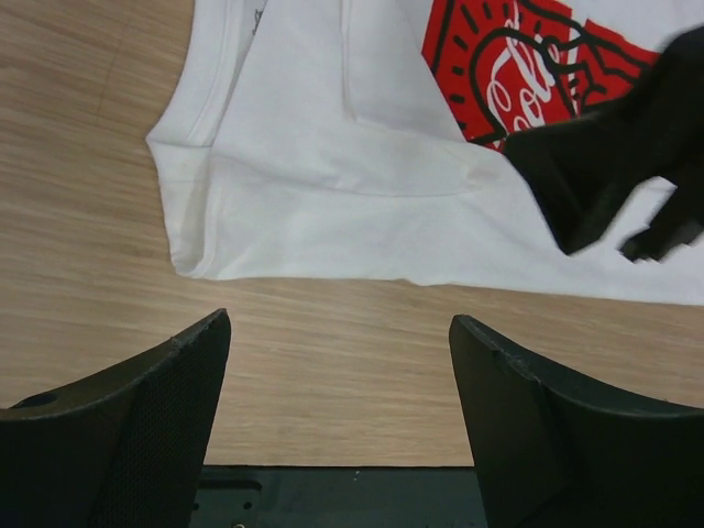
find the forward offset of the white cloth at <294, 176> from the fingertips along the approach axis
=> About 168 mm
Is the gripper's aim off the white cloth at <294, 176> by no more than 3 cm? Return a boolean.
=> False
